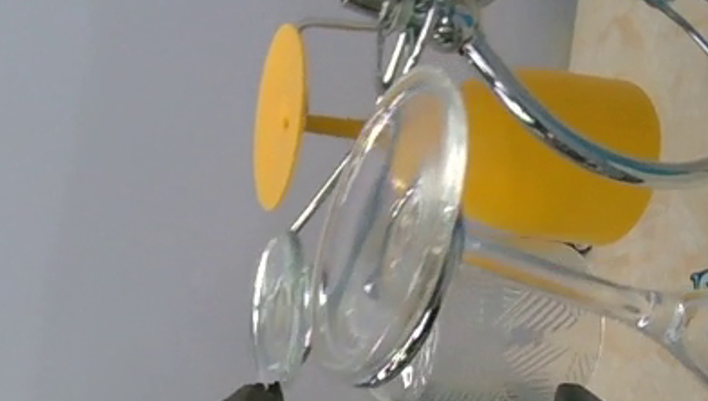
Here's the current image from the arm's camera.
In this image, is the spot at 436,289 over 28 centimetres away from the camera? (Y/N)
N

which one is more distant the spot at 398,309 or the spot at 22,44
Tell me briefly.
the spot at 22,44

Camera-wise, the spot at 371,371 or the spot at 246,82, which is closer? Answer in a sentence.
The closer one is the spot at 371,371.

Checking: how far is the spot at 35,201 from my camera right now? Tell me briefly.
Around 71.9 centimetres.

